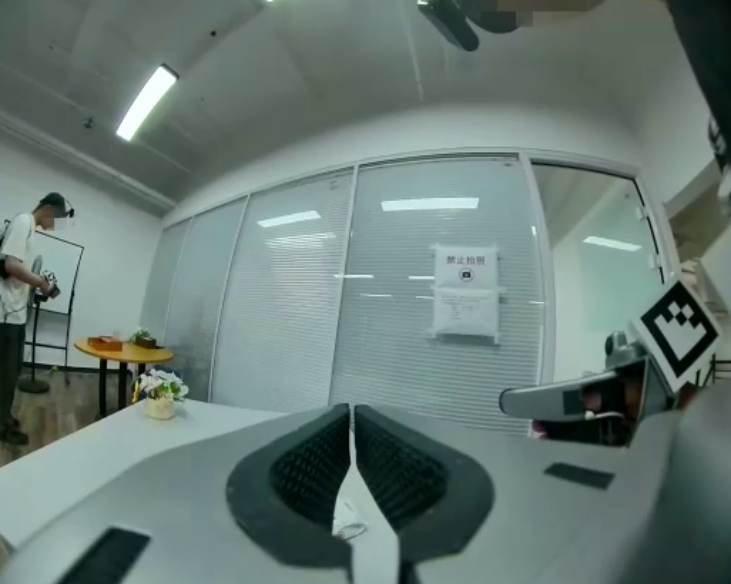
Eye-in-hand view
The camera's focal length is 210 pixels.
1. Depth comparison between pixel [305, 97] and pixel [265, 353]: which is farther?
pixel [305, 97]
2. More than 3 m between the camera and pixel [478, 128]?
No
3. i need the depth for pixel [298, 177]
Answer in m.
1.69
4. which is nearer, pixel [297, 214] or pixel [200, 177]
pixel [297, 214]
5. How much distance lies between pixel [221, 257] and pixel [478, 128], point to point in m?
2.51
